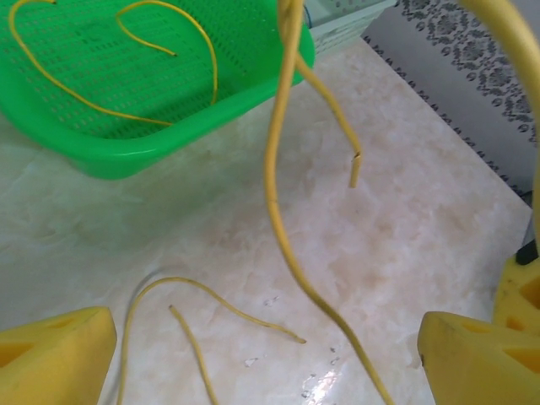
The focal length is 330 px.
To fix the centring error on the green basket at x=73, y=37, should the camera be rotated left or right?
Left
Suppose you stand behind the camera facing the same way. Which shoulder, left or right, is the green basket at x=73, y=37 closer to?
Left
